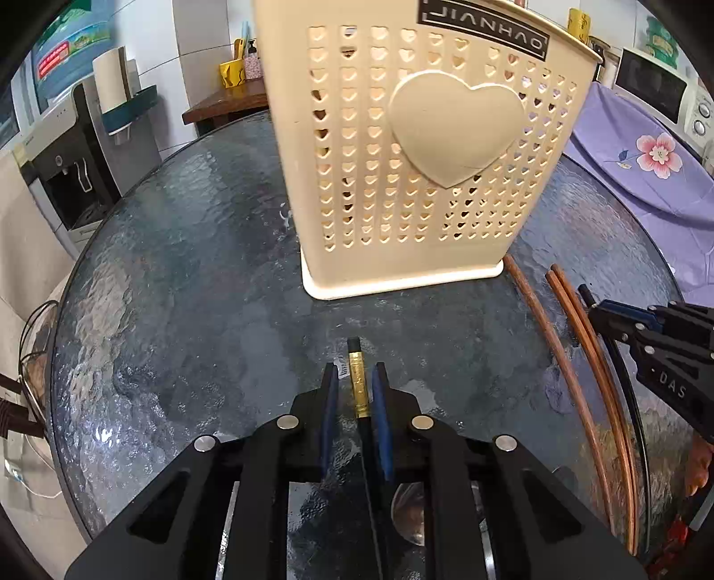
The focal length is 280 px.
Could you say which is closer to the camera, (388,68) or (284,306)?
(388,68)

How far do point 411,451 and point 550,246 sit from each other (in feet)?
0.715

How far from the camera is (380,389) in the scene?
0.097 metres

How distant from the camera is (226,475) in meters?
0.063

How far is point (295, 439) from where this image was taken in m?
0.074

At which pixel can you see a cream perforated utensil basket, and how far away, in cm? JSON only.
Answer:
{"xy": [419, 156], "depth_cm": 9.0}

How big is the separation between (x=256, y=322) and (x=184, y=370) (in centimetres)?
5.3

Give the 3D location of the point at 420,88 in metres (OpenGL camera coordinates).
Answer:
(0.020, 0.068, -0.067)

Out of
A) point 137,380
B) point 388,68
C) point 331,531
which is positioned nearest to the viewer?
point 388,68

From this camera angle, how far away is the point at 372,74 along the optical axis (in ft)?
0.206

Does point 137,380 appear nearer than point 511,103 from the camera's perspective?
No

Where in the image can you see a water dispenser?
(67, 169)

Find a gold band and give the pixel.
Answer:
[358,383]

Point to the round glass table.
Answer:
(178,267)

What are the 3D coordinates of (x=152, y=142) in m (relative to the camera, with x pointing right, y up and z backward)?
(-0.658, 0.509, -0.587)

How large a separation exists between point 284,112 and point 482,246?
125mm

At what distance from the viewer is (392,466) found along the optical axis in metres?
0.065

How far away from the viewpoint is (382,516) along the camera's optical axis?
0.303ft

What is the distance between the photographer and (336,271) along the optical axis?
14.4cm

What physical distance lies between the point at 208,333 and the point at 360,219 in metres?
0.109

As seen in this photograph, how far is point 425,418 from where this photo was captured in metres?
0.078
